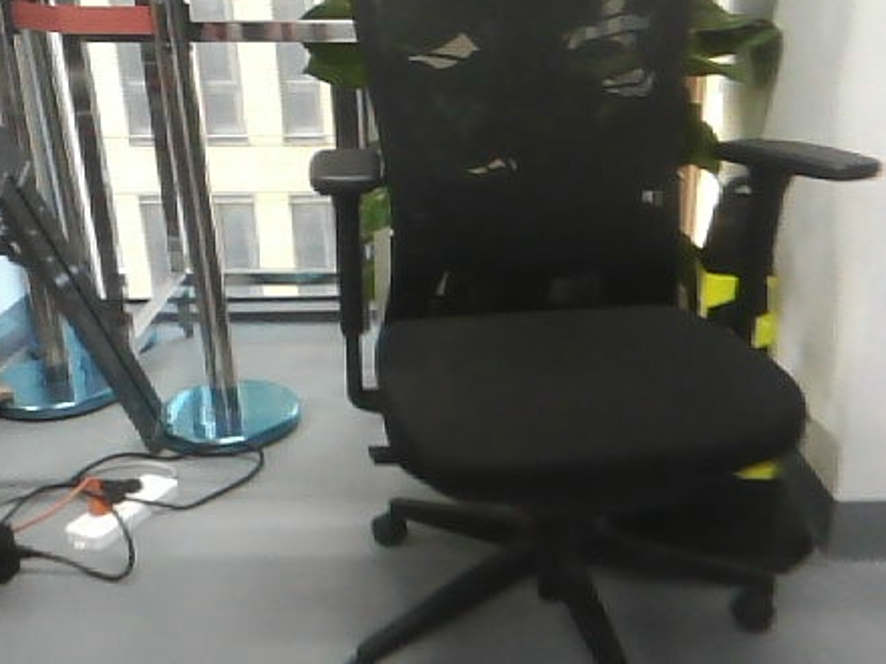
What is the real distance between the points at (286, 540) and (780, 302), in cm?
98.2
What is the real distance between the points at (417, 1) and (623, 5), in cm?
30.5
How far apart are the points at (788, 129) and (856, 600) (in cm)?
83.0
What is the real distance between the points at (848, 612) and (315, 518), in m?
0.902
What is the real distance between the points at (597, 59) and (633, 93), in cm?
7.4
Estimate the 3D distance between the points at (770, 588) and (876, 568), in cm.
21.1
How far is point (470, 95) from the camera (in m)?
1.457
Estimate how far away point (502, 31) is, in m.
1.469
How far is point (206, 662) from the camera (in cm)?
145.6
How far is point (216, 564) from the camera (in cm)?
168.3
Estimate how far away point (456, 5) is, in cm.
145.1
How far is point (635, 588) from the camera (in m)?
1.595
